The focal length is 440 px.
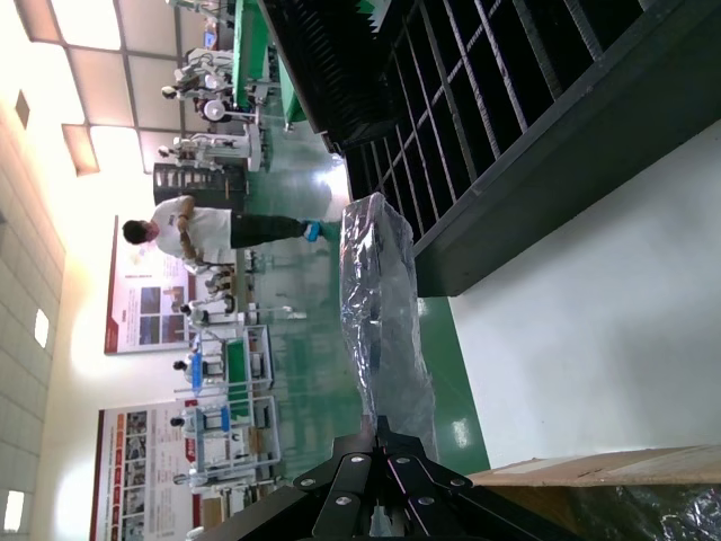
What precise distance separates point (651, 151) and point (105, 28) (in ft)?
25.673

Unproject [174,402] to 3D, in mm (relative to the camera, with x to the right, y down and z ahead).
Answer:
(-3103, 2275, 7441)

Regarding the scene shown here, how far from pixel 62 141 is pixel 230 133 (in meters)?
3.025

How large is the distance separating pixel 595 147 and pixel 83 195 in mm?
9632

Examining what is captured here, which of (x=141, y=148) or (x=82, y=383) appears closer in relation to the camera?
(x=82, y=383)

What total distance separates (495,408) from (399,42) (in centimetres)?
49.7

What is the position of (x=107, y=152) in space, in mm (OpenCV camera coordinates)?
(-4735, -2192, 8307)

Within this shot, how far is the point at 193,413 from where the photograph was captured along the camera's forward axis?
6686 millimetres

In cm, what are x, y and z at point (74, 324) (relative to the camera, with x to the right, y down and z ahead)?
(-484.1, 95.2, 750.4)

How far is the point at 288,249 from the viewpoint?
18.884ft

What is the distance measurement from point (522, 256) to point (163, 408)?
8.020 m

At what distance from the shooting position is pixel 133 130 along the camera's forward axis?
799.5 cm

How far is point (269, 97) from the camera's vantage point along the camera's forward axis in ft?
21.454

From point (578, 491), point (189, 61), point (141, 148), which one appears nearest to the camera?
point (578, 491)

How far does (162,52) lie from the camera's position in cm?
681.3

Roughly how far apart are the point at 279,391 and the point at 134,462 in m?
2.849

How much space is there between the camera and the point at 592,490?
1.419 ft

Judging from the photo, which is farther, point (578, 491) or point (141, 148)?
point (141, 148)

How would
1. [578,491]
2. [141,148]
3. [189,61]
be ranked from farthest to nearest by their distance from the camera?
[141,148] > [189,61] > [578,491]

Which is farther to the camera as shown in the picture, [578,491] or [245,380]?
[245,380]

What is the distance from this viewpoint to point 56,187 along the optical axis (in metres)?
7.343

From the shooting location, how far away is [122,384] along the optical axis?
291.44 inches

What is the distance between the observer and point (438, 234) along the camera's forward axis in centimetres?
46.0
